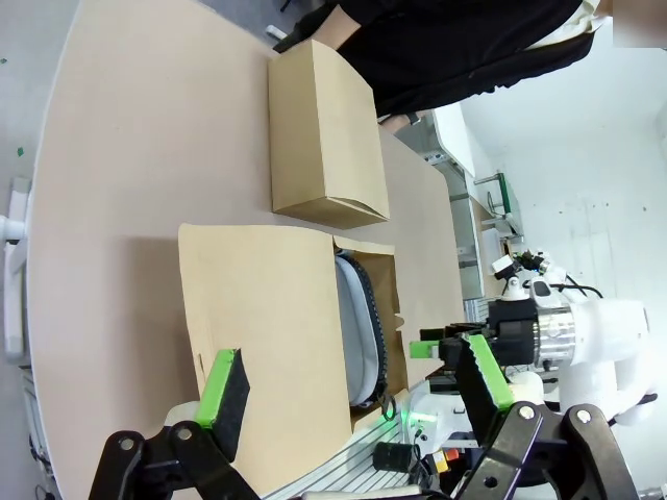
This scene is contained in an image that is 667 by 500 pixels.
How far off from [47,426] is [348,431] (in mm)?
320

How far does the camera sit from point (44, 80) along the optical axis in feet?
2.95

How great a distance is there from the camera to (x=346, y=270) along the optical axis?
1.599ft

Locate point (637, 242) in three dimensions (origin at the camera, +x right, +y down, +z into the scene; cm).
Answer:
(252.6, -11.1, 241.6)

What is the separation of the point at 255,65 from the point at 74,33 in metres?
0.28

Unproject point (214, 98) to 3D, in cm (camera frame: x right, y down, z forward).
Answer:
(-14.8, -19.5, 42.7)

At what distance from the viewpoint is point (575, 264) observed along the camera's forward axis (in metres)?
2.73

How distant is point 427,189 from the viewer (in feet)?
3.38

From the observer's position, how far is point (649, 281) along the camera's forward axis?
2.32 meters

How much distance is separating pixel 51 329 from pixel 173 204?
0.18 metres

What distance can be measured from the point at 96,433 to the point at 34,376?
2.93 inches

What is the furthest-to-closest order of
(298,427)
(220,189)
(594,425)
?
(220,189) → (298,427) → (594,425)

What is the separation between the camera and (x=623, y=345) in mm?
390

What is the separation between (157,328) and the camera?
1.088 feet

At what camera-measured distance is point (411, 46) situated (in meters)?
0.72

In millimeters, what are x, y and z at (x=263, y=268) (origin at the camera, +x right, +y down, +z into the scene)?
(-65, 12, 348)

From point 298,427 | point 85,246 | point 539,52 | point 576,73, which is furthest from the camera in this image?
point 576,73

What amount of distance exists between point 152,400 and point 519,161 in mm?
3408

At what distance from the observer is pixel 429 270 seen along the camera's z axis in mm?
950

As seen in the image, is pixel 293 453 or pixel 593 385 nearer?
pixel 293 453

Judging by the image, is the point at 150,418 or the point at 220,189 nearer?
the point at 150,418

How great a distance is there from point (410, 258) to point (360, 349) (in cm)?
40.7

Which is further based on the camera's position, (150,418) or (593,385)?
(593,385)
